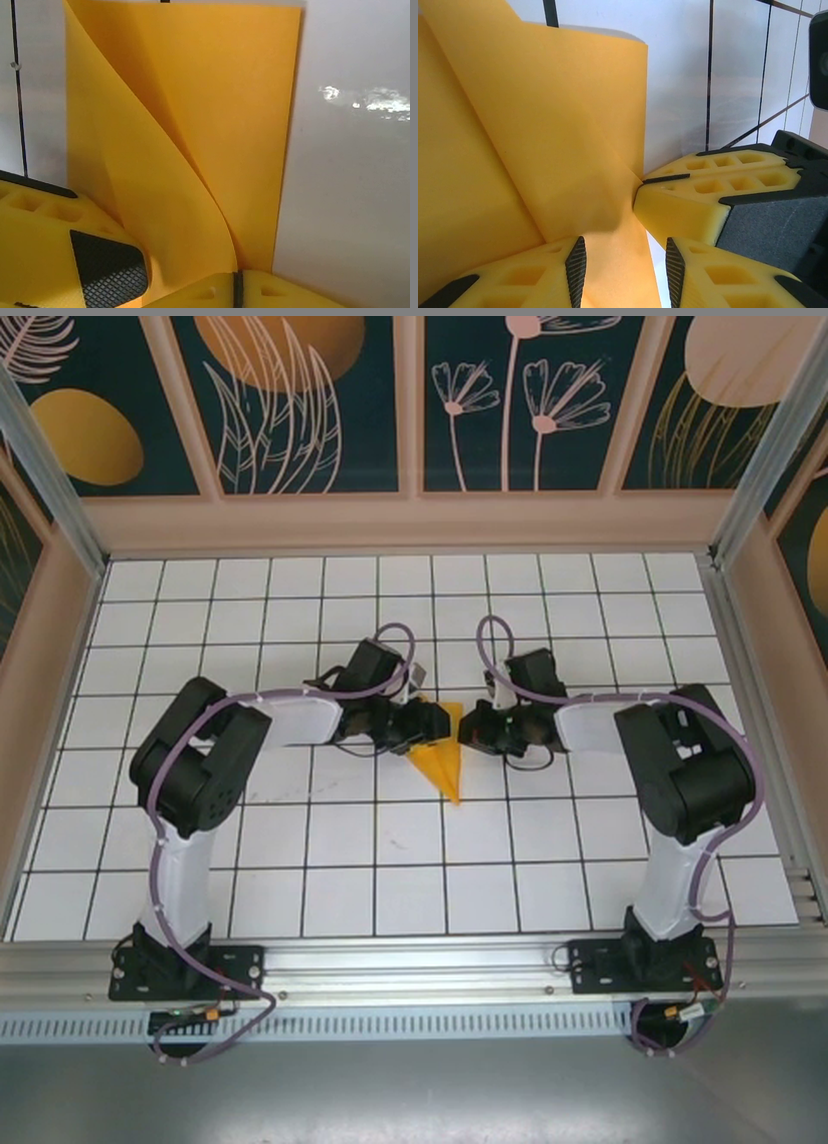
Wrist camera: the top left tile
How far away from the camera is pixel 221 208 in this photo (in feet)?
0.315

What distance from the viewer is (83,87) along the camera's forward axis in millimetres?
133

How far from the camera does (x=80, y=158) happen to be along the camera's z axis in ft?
0.469

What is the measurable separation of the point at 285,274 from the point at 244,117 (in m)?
0.036

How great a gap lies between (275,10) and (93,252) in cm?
8.3

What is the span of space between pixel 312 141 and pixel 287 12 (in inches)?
1.01

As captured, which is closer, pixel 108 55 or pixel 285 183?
pixel 285 183

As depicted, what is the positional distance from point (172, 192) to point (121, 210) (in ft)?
0.090

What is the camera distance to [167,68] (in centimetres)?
10.1

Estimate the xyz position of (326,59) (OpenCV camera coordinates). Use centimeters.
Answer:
(2.3, -1.8, 7.2)

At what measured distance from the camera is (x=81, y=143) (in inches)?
5.54

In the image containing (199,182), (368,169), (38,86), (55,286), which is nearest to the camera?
(368,169)

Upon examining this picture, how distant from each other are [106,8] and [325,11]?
0.069 meters

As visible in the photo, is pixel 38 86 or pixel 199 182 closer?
pixel 199 182

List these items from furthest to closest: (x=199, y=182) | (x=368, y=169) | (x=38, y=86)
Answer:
(x=38, y=86)
(x=199, y=182)
(x=368, y=169)

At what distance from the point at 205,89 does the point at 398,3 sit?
1.80 inches

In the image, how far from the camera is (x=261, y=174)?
8.7cm

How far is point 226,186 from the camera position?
3.71 inches

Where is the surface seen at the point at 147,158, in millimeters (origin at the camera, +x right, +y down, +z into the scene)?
(-16, 1, 110)

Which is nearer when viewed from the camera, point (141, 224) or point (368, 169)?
point (368, 169)

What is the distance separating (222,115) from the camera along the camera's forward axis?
3.62 inches

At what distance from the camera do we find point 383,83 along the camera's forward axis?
6.6 cm

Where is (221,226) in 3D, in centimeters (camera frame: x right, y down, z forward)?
(0.4, 1.8, 9.6)
